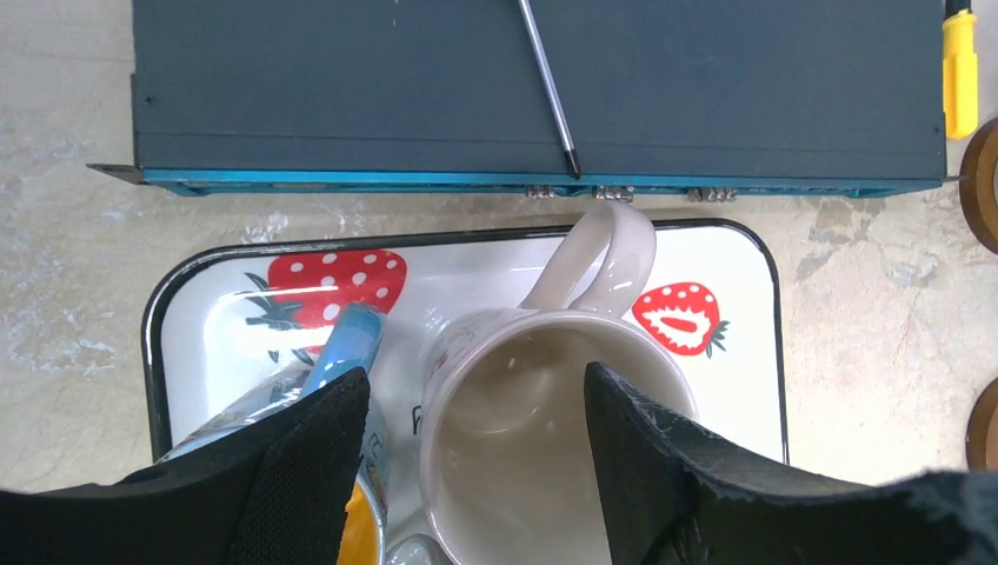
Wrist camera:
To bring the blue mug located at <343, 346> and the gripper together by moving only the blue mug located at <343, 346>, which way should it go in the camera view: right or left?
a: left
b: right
b
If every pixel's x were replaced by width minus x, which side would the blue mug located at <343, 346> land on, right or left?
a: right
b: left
a
